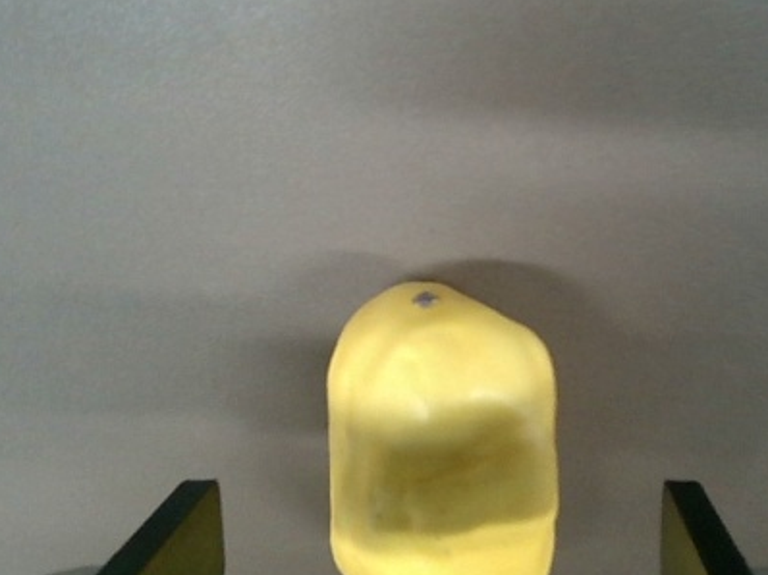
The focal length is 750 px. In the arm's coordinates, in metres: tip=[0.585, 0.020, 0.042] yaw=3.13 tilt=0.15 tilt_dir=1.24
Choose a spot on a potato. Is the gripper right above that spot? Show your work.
Potato: at (444, 458)
Where the gripper would land: (443, 530)
Error right in the picture ≈ 0.002 m
Error up in the picture ≈ 0.020 m
Picture right, in the arm's axes = (cos(yaw), sin(yaw)) = (cos(3.13), sin(3.13)) = (-1.000, 0.012)
Picture up, in the arm's axes = (-sin(yaw), cos(yaw)) = (-0.012, -1.000)
Move = error right · picture right + error up · picture up = 0.002 · (-1.000, 0.012) + 0.020 · (-0.012, -1.000) = (-0.002, -0.020) m
New position = tip + move = (0.585, 0.020) + (-0.002, -0.020) = (0.583, 0.000) m
Distance to move = √((-0.002)² + (-0.020)²) = 0.02010 m
Lined up (within 0.02 m)? 0.02010 ≥ 0.02, so no
